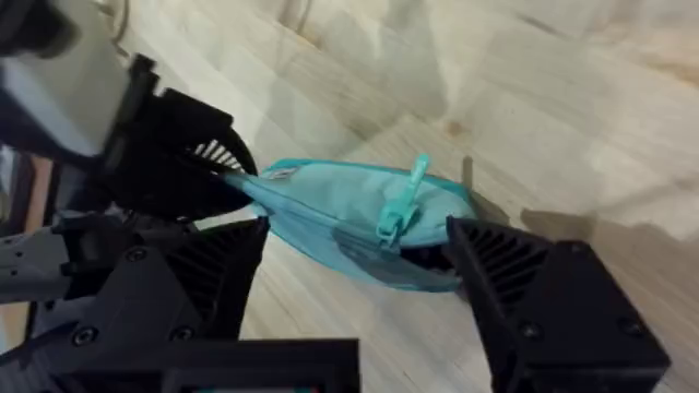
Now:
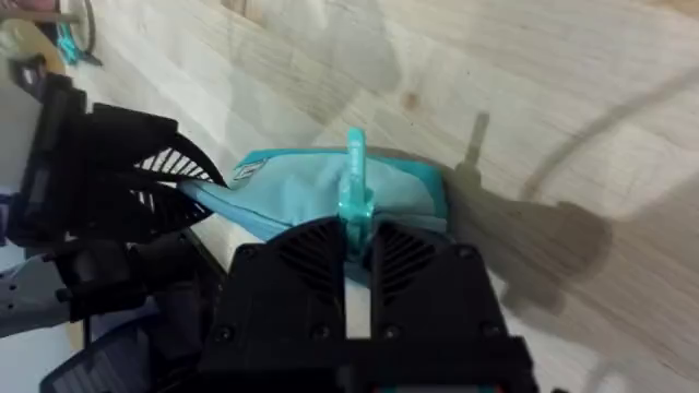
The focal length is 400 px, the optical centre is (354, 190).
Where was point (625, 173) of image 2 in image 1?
[644, 211]
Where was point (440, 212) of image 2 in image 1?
hidden
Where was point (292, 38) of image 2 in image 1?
[345, 60]
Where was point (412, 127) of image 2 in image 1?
[453, 152]
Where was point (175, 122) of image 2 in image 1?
[231, 118]
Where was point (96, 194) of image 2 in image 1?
[161, 168]
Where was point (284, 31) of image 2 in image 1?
[338, 52]
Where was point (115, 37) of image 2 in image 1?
[149, 33]
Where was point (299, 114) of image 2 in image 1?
[340, 128]
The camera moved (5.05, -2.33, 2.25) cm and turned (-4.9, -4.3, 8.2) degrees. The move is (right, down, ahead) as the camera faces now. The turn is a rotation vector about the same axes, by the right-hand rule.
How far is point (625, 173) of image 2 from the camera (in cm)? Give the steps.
Match in image 1: (644, 211)
Lens distortion: small
Without the rotation = (644, 211) rotated by (4.9, 4.3, -8.2) degrees = (691, 131)
Disparity in x = 691 − 625 = 66 px
Pixels from centre = 691 − 354 = 337 px
Depth = (focal length × move right − pixels from centre × move ahead) / disparity = (400 × 5.05 − 337 × 2.25) / 66 = (2020 − 758.25) / 66 = 1261.75 / 66 = 19.1 cm
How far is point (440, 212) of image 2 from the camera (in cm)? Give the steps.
Match in image 1: hidden, so can't triangulate
Depth ≈ 22.9 cm
